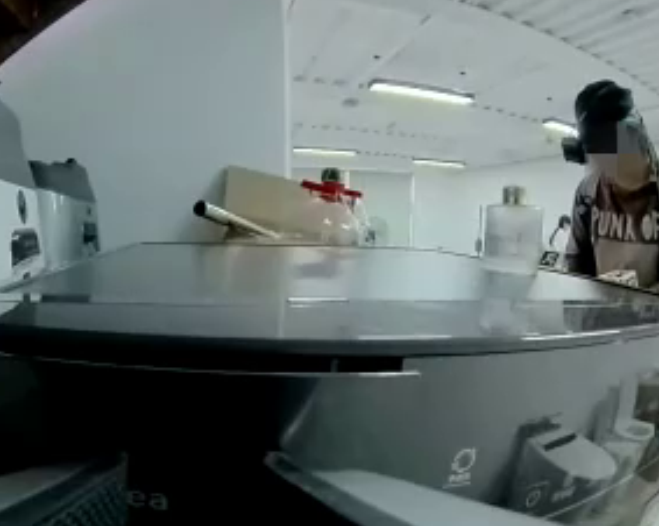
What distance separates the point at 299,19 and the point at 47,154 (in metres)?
2.211

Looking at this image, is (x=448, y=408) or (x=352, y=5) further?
(x=352, y=5)

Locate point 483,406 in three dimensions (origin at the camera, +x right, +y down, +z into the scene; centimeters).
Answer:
(6.0, 5.1, 13.2)

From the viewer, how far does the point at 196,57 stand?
52.94 inches

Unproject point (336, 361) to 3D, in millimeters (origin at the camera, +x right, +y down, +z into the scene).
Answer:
(3, 31, 113)

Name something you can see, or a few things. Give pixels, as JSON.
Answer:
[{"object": "person", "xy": [627, 224]}]

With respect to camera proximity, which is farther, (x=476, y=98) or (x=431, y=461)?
(x=476, y=98)

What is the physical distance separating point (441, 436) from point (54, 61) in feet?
5.723

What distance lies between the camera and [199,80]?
4.480 feet

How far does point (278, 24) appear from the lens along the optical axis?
1.495m

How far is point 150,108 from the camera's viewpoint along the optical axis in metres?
1.290

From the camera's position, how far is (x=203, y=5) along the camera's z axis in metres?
1.320

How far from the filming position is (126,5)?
3.821 ft

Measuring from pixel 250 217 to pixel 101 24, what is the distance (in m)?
1.077

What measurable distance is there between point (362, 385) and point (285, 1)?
6.734 ft

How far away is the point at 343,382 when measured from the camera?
10.4cm

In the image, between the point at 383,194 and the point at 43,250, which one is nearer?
the point at 43,250

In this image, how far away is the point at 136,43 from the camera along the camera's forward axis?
3.987 feet
